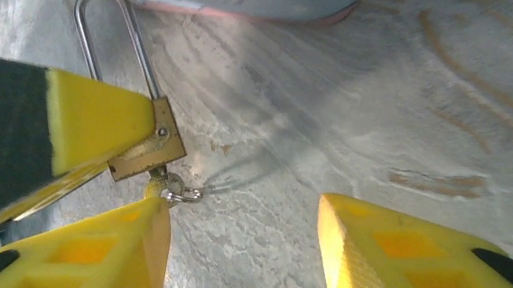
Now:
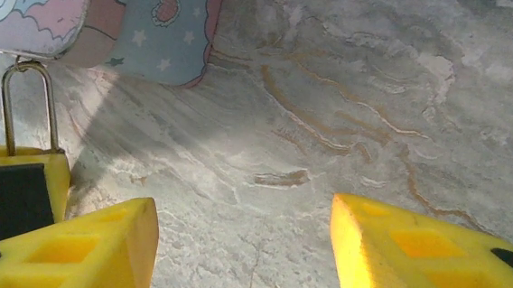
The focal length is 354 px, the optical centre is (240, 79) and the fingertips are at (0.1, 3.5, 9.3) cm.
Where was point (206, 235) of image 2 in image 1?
[303, 238]
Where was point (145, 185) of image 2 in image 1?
[228, 156]
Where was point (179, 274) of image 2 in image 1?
[259, 279]
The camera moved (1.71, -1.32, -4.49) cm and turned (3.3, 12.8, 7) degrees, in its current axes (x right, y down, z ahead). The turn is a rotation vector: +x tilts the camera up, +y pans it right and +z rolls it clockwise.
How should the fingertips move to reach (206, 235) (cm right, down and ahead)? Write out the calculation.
Match in image 1: (303, 238)
Lens distortion: small
Without the rotation = (303, 238) rotated by (-3.3, -12.8, -7) degrees = (244, 255)
Shift in x = 244 − 206 = 38 px
Pixels from centre = 244 − 240 = 4 px
Depth = (focal length × move right − pixels from centre × move ahead) ÷ shift = (354 × 1.71 − 4 × (-4.49)) ÷ 38 = (605.34 − (-17.96)) ÷ 38 = 623.3 ÷ 38 = 16.4 cm
Right of the camera = (x − centre x) × depth ÷ focal length = (206 − 240) × 16.4 ÷ 354 = -1.6 cm
Down from the camera = (y − centre y) × depth ÷ focal length = (235 − 79) × 16.4 ÷ 354 = 7.2 cm
From the fingertips = (right, down, depth) − fingertips = (-1.6, 7.2, 16.4) − (0.1, 3.5, 9.3) = (-1.7, 3.7, 7.1) cm
Between the fingers? no
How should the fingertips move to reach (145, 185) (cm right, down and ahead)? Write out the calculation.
Match in image 1: (228, 156)
Lens distortion: small
Without the rotation = (228, 156) rotated by (-3.3, -12.8, -7) degrees = (158, 186)
Shift in x = 158 − 145 = 13 px
Pixels from centre = 158 − 240 = -82 px
Depth = (focal length × move right − pixels from centre × move ahead) ÷ shift = (354 × 1.71 − (-82) × (-4.49)) ÷ 13 = (605.34 − 368.18) ÷ 13 = 237.16 ÷ 13 = 18.2 cm
Right of the camera = (x − centre x) × depth ÷ focal length = (145 − 240) × 18.2 ÷ 354 = -4.9 cm
Down from the camera = (y − centre y) × depth ÷ focal length = (185 − 79) × 18.2 ÷ 354 = 5.4 cm
From the fingertips = (right, down, depth) − fingertips = (-4.9, 5.4, 18.2) − (0.1, 3.5, 9.3) = (-5.0, 1.9, 8.9) cm
Between the fingers? no
